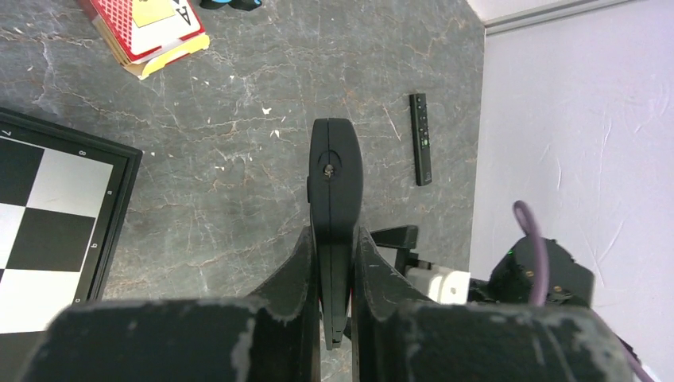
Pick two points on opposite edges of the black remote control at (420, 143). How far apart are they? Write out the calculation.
Actual span: about 14.9 cm
Opposite edges: (417, 94), (424, 184)
Span in the image = sqrt((424 - 417)^2 + (184 - 94)^2) = 90 px
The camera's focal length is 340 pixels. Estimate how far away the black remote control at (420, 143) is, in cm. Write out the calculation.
Distance = focal length * actual span / span in the image = 340 * 14.9 / 90 = 56.3 cm
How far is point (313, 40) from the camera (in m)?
0.387
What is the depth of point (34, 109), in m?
0.211
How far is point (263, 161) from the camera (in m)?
0.343
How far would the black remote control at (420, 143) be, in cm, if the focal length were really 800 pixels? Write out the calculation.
Distance = focal length * actual span / span in the image = 800 * 14.9 / 90 = 132.4 cm
